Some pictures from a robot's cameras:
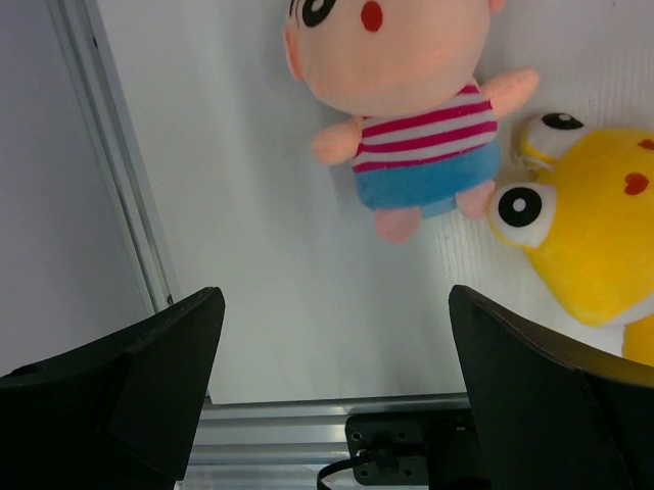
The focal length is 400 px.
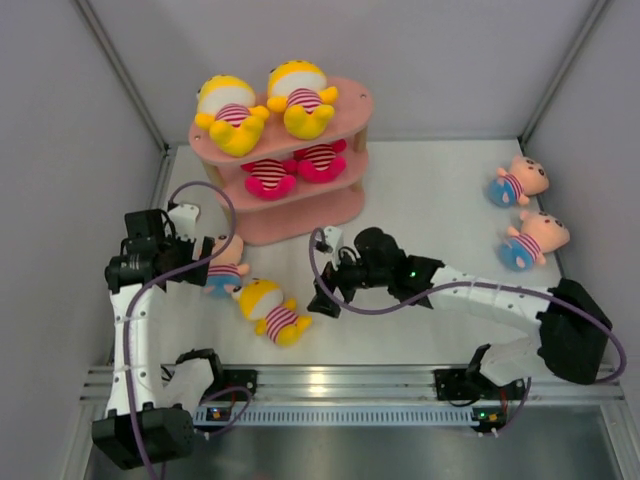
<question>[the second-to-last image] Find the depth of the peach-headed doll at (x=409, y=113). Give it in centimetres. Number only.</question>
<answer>21.7</answer>
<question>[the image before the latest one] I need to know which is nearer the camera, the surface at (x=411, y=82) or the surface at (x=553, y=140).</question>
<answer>surface at (x=411, y=82)</answer>
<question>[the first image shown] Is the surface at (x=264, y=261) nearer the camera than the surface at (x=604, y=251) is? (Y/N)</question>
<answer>N</answer>
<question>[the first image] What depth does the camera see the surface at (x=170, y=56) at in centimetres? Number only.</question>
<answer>30.3</answer>
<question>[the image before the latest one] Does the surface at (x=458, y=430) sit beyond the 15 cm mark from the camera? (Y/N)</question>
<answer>Y</answer>
